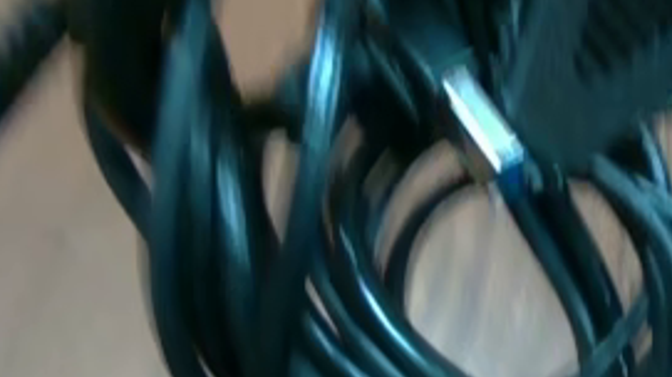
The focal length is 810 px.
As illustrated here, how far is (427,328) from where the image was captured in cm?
48.7

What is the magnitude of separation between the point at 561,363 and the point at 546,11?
36.7 centimetres

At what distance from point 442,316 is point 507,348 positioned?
4.5 centimetres

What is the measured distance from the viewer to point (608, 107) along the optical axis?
13.0 cm

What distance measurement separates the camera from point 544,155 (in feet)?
0.403

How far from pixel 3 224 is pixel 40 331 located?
0.323 feet

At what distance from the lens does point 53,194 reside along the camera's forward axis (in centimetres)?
61.5

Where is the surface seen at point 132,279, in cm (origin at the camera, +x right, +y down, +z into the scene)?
(-13.5, 6.2, 56.0)

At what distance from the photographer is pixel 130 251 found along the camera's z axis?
57.1 centimetres

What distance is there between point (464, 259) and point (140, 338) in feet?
0.708

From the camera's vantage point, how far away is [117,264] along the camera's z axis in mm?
569

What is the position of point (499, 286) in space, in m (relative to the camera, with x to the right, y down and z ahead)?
(0.101, 0.060, 0.487)

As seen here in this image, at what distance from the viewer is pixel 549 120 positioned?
0.405 feet

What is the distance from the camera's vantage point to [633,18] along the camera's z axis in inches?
5.23

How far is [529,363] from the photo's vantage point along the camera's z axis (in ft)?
1.505

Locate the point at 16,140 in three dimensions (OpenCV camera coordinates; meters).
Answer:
(-0.242, -0.036, 0.653)
